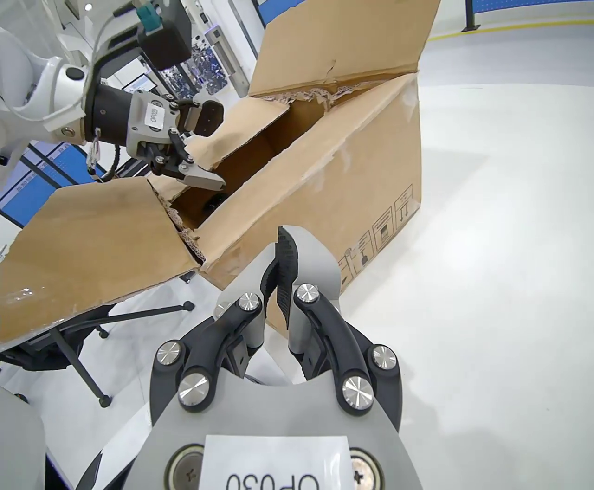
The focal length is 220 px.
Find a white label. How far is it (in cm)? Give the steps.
Pixel: (235, 461)
Endpoints: (203, 462), (351, 462)
Size in the image = 351 - 203 = 148 px
Real size ~ 3.2 cm
Depth = focal length * real size / size in the image = 220 * 3.2 / 148 = 4.8 cm
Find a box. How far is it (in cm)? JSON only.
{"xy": [320, 150], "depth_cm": 17.6}
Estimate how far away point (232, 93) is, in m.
4.392
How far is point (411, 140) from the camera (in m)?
0.210
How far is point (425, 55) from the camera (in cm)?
185.3
